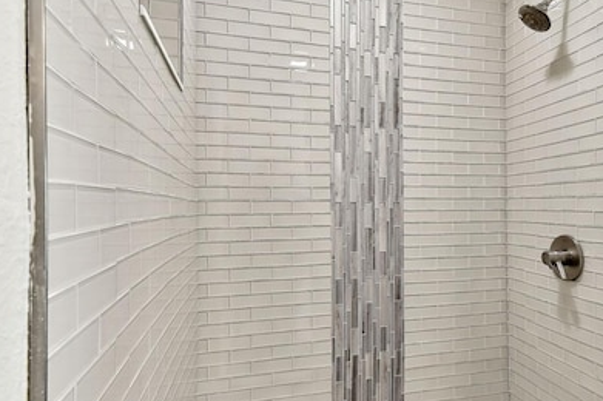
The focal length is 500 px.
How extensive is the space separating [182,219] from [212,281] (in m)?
0.39

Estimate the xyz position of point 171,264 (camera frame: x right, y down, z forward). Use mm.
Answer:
(-300, 155, 1229)

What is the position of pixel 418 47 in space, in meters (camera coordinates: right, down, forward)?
(0.45, -0.58, 1.89)

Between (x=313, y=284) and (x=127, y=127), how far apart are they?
1116mm

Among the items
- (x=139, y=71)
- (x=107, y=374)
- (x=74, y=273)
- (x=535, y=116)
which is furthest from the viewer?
(x=535, y=116)

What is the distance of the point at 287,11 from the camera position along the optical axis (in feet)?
5.99

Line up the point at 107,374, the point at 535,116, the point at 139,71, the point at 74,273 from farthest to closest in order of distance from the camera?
the point at 535,116 > the point at 139,71 > the point at 107,374 > the point at 74,273

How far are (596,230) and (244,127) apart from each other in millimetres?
1213

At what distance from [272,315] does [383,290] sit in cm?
42

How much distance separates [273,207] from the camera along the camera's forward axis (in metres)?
1.78

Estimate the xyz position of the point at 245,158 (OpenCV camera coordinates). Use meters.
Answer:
(-0.18, -0.14, 1.78)

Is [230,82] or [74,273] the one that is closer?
[74,273]

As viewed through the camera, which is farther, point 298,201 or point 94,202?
point 298,201

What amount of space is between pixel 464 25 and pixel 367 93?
1.63ft

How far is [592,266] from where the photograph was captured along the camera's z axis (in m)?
1.45

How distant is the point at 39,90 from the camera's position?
434mm

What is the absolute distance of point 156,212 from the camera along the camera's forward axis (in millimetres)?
1049

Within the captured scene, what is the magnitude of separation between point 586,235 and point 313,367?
1047 millimetres

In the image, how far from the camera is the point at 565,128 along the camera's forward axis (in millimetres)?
1588

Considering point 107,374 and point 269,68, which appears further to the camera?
point 269,68

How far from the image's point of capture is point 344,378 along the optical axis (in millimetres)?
1791

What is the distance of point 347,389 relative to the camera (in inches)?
70.4

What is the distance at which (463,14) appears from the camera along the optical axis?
193cm
